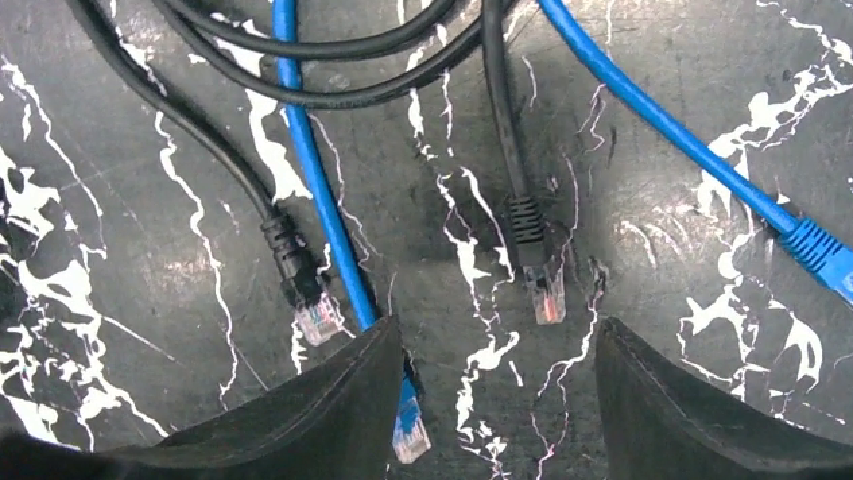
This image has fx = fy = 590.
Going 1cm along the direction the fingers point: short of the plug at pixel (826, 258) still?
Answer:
yes
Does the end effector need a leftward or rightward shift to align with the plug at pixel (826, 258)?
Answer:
right
